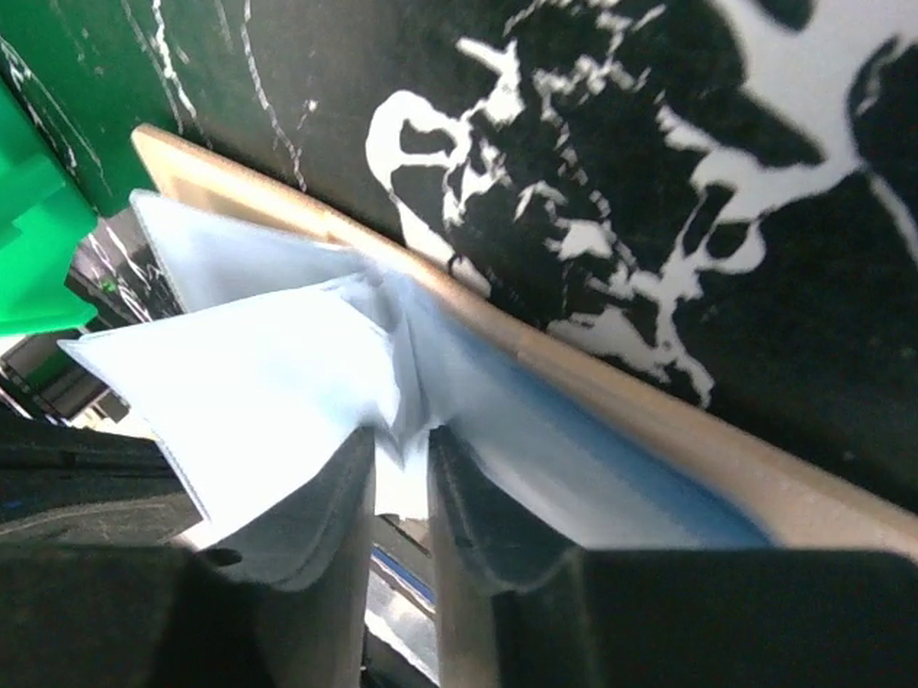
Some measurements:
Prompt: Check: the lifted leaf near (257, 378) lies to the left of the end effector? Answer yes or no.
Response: yes

